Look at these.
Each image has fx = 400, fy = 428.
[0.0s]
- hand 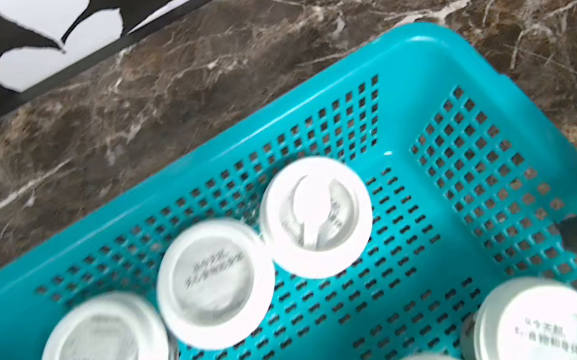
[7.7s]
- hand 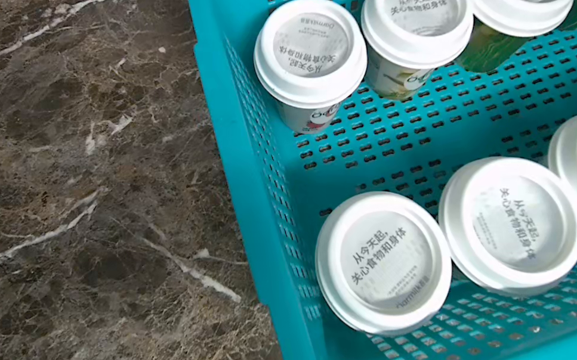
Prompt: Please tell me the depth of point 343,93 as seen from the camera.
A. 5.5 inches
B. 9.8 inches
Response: B

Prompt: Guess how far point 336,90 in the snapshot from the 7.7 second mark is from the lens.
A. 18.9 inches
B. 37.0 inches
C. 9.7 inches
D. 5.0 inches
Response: C

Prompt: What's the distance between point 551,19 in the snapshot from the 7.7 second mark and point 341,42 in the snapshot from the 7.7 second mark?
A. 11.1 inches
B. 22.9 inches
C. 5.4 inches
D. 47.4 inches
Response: C

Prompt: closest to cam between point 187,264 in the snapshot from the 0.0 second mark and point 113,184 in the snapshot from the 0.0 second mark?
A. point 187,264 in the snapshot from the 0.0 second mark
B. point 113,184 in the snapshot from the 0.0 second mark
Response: A

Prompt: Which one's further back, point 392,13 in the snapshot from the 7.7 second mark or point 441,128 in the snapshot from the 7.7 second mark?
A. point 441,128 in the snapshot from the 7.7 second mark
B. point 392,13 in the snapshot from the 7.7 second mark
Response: A

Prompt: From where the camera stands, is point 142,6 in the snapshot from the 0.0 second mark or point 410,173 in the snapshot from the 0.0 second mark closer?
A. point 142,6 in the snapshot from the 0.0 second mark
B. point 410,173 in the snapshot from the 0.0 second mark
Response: B

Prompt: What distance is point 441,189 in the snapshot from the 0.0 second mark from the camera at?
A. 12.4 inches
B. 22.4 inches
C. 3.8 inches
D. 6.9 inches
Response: A

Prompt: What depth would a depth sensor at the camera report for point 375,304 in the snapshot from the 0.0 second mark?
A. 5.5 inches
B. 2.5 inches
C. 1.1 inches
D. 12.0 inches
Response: D

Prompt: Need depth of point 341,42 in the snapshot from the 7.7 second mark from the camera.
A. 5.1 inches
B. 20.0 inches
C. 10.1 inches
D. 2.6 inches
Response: C

